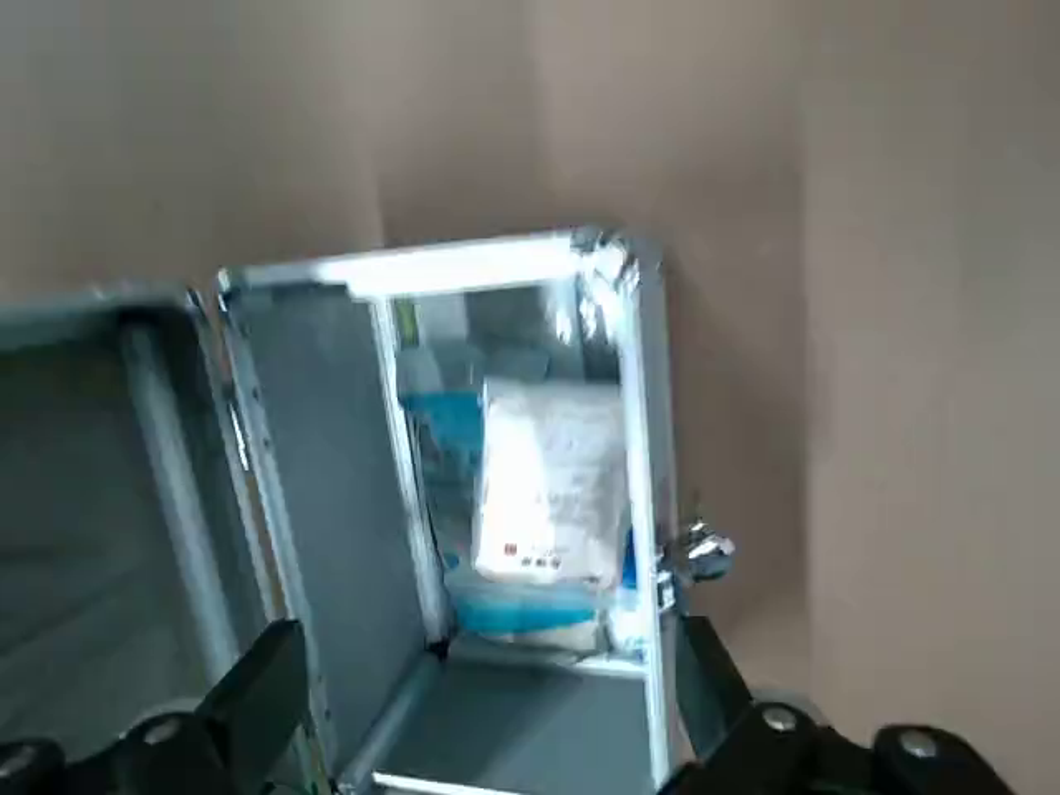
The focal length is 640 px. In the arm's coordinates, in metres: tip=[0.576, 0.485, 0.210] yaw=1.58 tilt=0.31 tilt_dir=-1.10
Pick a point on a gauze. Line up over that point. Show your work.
Gauze: pixel (550, 481)
Where the gripper would land: (602, 446)
Offset right in the picture ≈ -0.022 m
Offset up in the picture ≈ -0.018 m
Picture right, in the arm's axes = (cos(yaw), sin(yaw)) = (cos(1.58), sin(1.58)) = (-0.009, 1.000)
Picture up, in the arm's axes = (-sin(yaw), cos(yaw)) = (-1.000, -0.009)
Move = offset right × picture right + offset up × picture up = -0.022 × (-0.009, 1.000) + (-0.018) × (-1.000, -0.009) = (0.018, -0.022) m
New position = tip + move = (0.576, 0.485) + (0.018, -0.022) = (0.594, 0.463) m
Distance to move = √(0.018² + (-0.022)²) = 0.028 m
Lined up before the move (within 0.02 m)? 0.028 ≥ 0.02, so no
